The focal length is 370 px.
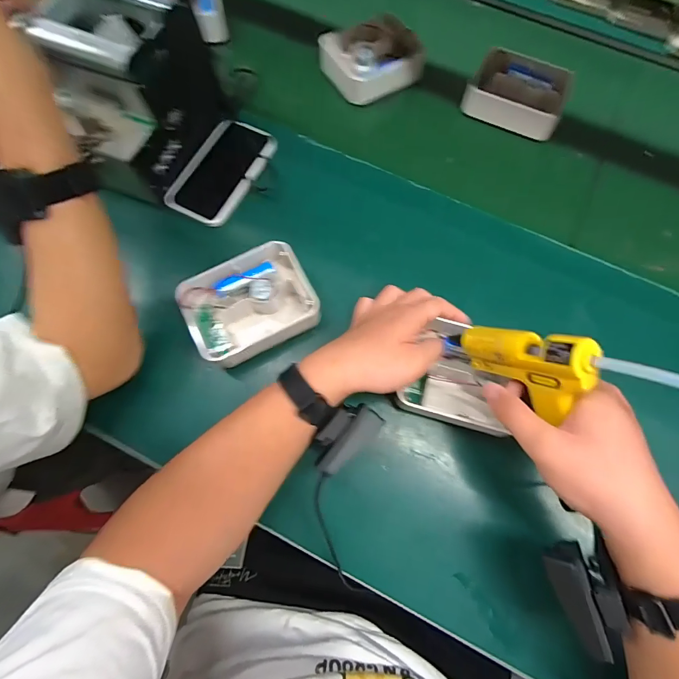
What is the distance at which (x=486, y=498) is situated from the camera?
0.367 meters

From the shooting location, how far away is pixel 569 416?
0.904ft

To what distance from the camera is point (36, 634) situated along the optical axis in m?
0.250

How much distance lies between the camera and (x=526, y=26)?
0.625 metres

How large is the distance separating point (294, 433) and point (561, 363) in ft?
0.696

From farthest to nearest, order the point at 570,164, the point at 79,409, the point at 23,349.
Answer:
1. the point at 570,164
2. the point at 79,409
3. the point at 23,349

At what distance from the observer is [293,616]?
41.6 cm

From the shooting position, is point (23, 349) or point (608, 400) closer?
point (608, 400)

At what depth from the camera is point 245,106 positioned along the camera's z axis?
494 mm

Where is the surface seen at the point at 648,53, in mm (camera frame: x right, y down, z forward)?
(491, -454, 563)

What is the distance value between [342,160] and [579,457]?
0.431 m

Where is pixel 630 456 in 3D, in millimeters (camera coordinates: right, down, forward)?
(202, 80, 250)

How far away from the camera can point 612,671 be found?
294mm

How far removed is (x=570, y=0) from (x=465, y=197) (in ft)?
1.273

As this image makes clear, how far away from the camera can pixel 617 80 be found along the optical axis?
585 mm

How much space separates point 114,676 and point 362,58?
2.277ft

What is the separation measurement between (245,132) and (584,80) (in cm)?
58.2

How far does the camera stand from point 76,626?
10.03 inches

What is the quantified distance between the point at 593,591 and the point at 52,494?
2.199 feet

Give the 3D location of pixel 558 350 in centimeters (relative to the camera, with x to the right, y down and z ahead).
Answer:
(15.8, 0.7, 26.1)

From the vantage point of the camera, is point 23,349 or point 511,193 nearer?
point 23,349

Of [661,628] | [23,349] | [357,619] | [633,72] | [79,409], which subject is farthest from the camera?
[633,72]

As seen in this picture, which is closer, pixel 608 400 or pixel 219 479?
pixel 608 400
